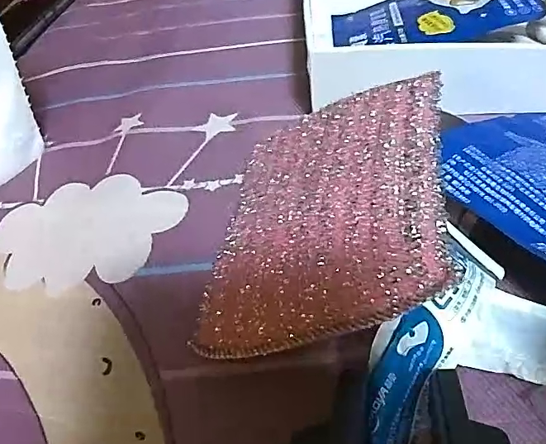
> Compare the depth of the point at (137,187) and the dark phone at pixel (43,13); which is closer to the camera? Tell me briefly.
the point at (137,187)
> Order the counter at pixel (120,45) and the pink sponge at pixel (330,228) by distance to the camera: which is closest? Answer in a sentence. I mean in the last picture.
I'd say the pink sponge.
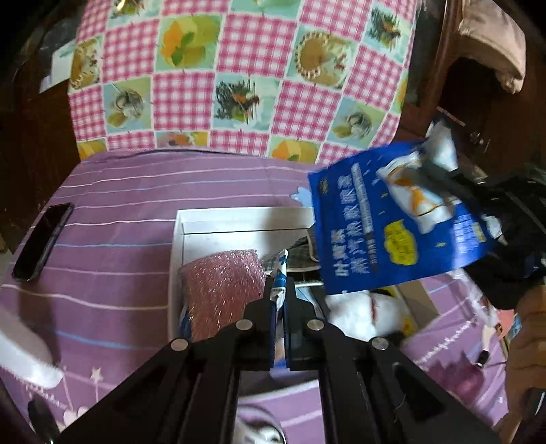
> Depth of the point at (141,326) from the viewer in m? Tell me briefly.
0.152 metres or so.
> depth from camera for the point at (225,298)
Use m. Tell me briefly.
0.152 metres or so.
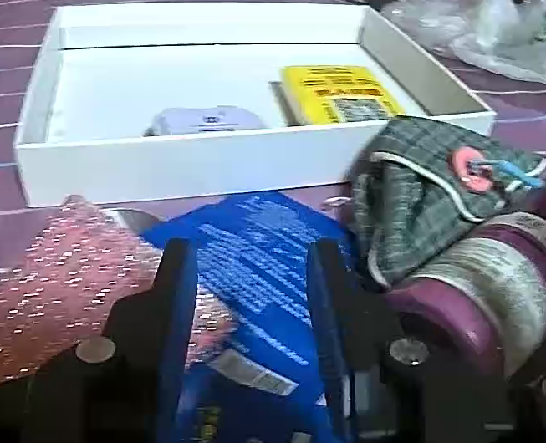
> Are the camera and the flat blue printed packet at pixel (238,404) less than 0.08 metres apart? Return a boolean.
false
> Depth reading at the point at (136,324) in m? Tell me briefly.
About 0.091 metres from the camera.
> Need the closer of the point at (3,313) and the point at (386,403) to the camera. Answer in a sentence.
The point at (386,403) is the nearer one.
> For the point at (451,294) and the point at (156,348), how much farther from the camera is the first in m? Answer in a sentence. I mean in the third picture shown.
I'd say 0.074 metres.
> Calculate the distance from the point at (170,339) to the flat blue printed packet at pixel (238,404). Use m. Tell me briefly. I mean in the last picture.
approx 0.078 metres
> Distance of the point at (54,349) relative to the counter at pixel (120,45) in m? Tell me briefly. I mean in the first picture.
Looks like 0.231 metres.
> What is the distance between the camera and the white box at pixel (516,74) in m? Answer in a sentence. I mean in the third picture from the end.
Its depth is about 0.206 metres.
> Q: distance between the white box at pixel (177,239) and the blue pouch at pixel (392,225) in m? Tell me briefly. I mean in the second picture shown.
Approximately 0.192 metres.
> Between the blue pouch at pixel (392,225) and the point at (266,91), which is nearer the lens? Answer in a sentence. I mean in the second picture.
The nearer one is the blue pouch at pixel (392,225).
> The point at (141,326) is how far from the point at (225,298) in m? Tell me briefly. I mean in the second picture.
0.097 metres or so.
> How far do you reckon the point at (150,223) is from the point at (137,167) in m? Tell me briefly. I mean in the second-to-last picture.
Straight line: 0.178 metres.
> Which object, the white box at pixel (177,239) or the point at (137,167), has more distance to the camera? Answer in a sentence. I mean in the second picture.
The more distant is the point at (137,167).
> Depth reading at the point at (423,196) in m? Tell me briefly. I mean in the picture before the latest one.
Close to 0.097 metres.
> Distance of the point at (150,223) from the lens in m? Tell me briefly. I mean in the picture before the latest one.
Maybe 0.244 metres.
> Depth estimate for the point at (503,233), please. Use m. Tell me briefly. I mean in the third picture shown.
Maybe 0.185 metres.
